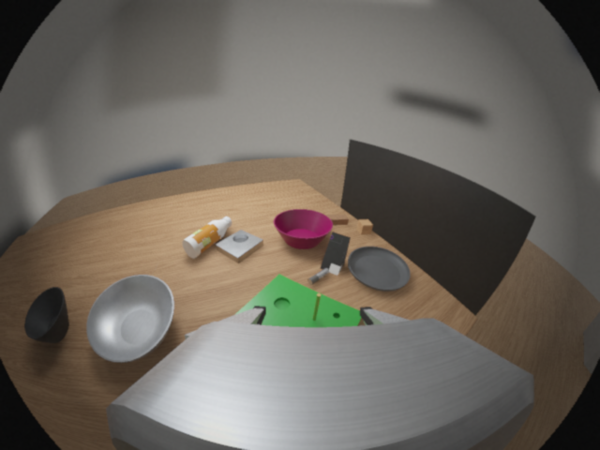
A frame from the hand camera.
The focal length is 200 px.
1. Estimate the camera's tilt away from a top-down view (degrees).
60 deg
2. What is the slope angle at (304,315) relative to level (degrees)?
0 deg
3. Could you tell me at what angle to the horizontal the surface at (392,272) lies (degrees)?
0 deg
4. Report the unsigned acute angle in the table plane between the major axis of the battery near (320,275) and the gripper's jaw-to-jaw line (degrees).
43 deg
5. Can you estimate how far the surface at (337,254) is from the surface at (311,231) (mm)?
156 millimeters
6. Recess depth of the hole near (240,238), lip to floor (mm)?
13 millimeters
